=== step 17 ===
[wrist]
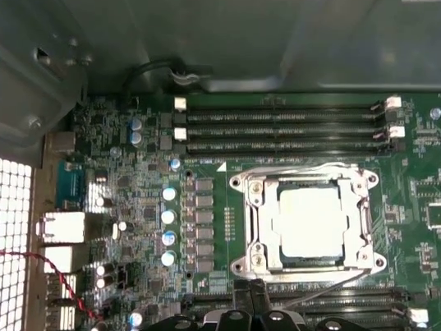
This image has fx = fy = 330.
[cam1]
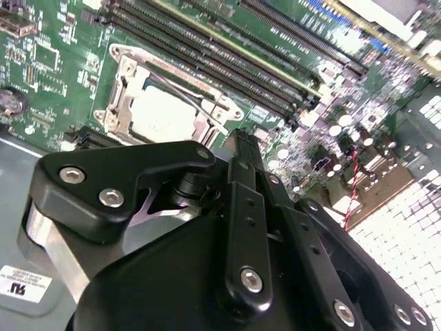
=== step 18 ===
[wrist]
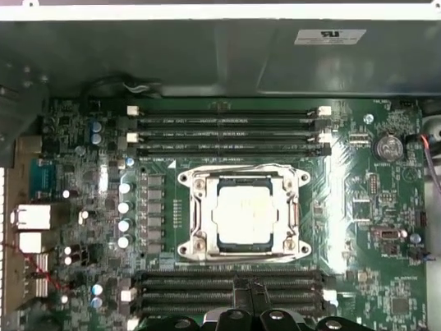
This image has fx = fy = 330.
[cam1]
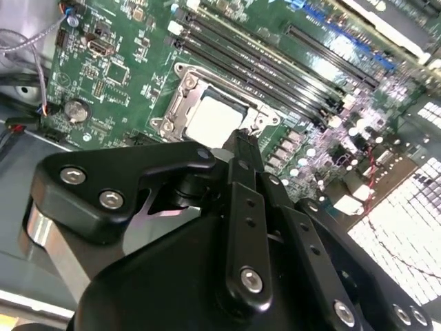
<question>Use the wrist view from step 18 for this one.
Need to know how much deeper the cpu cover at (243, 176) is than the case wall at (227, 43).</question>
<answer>about 9.1 cm</answer>
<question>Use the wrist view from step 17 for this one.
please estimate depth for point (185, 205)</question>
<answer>about 21.7 cm</answer>
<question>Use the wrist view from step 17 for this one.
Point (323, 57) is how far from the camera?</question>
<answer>about 18.6 cm</answer>
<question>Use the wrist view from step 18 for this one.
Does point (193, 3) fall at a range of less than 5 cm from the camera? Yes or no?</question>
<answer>no</answer>
